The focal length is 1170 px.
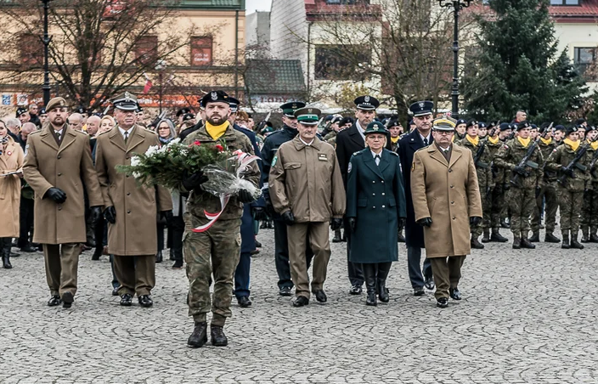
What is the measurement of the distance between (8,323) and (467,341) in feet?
14.0

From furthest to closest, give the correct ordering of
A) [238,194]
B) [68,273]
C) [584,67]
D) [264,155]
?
1. [584,67]
2. [264,155]
3. [68,273]
4. [238,194]

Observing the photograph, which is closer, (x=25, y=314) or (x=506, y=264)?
(x=25, y=314)

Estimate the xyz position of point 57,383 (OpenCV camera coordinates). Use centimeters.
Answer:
(-171, 136, 821)

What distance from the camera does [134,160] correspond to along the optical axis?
10193 mm

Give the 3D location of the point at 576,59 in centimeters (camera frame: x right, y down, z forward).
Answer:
(1485, -708, 6337)

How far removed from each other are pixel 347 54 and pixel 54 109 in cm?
2713

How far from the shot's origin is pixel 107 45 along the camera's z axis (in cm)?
3871

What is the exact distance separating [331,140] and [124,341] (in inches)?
356

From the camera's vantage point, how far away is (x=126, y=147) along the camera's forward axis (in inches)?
481

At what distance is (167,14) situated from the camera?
40.9 meters

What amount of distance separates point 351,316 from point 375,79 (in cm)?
3604

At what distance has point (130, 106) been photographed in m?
12.1

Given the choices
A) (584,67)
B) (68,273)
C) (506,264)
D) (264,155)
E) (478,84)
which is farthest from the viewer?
(584,67)

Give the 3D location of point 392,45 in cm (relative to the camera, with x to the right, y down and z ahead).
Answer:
(298, -470, 3772)

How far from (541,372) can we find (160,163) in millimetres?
3549

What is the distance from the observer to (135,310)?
1178cm

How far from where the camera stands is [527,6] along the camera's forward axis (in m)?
39.3

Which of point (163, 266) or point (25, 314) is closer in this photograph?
point (25, 314)

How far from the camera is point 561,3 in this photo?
208ft

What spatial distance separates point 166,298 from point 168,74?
32.7 metres

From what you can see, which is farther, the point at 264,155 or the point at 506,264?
the point at 506,264

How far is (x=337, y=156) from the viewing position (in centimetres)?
1405
